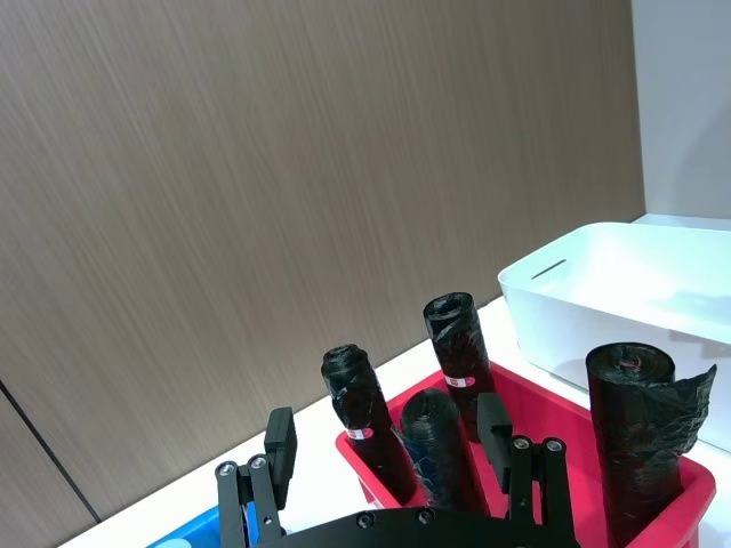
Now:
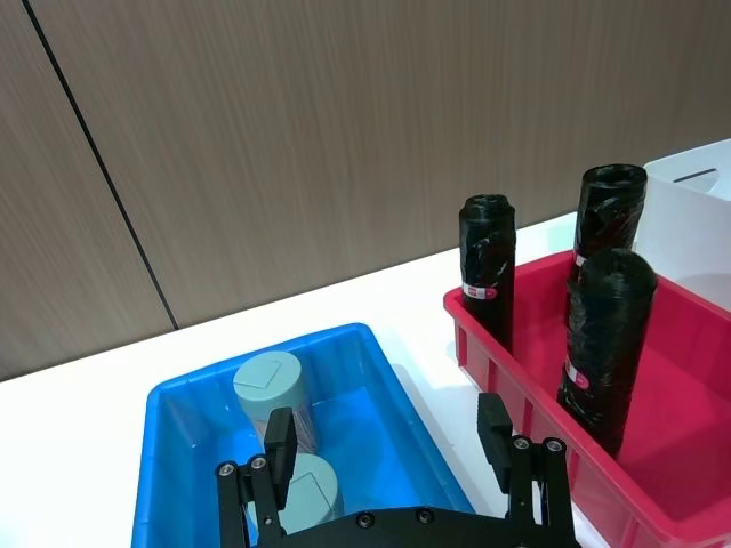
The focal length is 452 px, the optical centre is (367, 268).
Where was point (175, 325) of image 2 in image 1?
[96, 518]
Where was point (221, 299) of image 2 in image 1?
[142, 479]
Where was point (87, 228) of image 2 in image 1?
out of view
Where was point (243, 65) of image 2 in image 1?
[128, 265]
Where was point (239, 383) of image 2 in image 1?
out of view
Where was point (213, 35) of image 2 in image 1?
[95, 248]
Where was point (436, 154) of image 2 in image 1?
[326, 296]
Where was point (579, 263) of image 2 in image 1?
[447, 382]
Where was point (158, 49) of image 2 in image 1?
[45, 270]
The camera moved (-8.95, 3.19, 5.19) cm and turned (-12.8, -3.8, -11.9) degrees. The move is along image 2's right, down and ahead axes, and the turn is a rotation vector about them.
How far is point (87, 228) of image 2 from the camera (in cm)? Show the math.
Match in image 1: out of view, so can't triangulate
Depth by eye: about 43.7 cm
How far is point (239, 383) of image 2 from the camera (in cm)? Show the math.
Match in image 1: out of view, so can't triangulate
Depth by eye: about 30.6 cm
